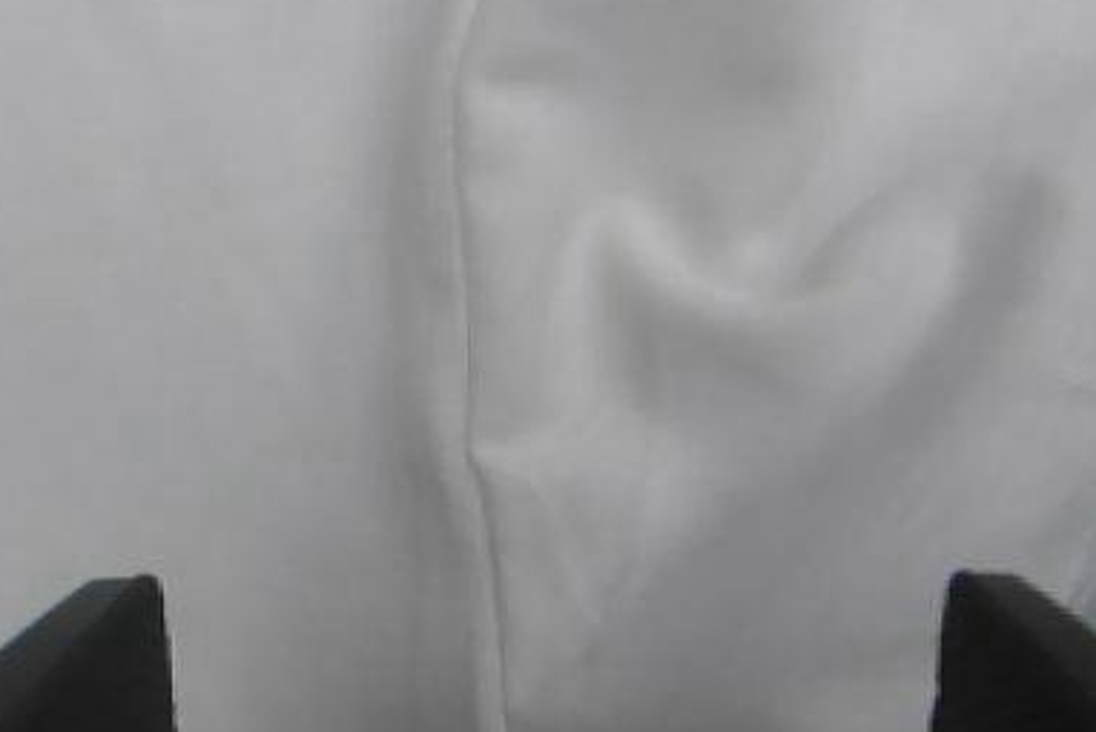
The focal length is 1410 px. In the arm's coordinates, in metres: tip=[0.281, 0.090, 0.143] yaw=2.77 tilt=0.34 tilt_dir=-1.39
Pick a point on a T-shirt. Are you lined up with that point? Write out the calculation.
T-shirt: at (546, 190)
Where the gripper would land: (627, 513)
Offset right in the picture ≈ -0.011 m
Offset up in the picture ≈ 0.042 m
Picture right, in the arm's axes = (cos(yaw), sin(yaw)) = (cos(2.77), sin(2.77)) = (-0.932, 0.363)
Picture up, in the arm's axes = (-sin(yaw), cos(yaw)) = (-0.363, -0.932)
Move = offset right × picture right + offset up × picture up = -0.011 × (-0.932, 0.363) + 0.042 × (-0.363, -0.932) = (-0.005, -0.043) m
Goal = tip + move = (0.281, 0.090) + (-0.005, -0.043) = (0.276, 0.047) m
Length of the move = √((-0.005)² + (-0.043)²) = 0.043 m
Lined up (within 0.02 m)? 0.043 ≥ 0.02, so no
